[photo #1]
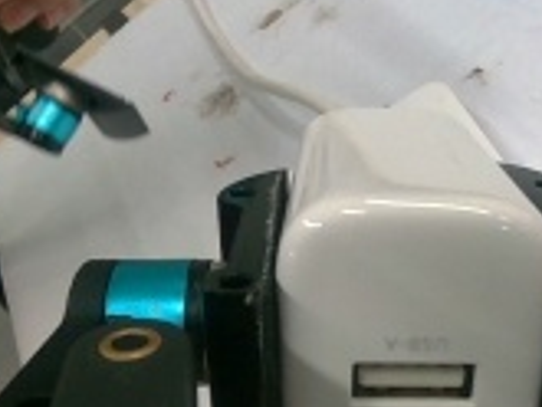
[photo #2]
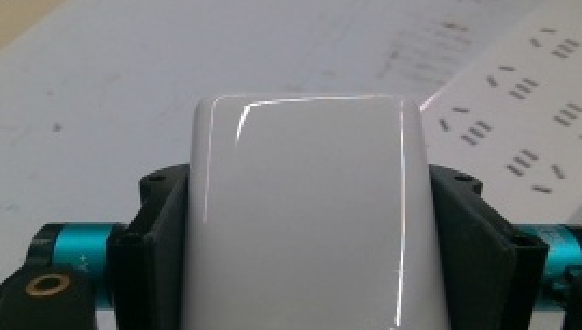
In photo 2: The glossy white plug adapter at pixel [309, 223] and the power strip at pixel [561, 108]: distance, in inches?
About 8.5 inches, straight-line.
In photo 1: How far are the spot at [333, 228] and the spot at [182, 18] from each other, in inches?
Roughly 18.2 inches.
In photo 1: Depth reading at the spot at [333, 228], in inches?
Somewhere near 3.1 inches.
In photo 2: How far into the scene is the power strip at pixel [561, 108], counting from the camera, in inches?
The camera is 9.7 inches from the power strip at pixel [561, 108].
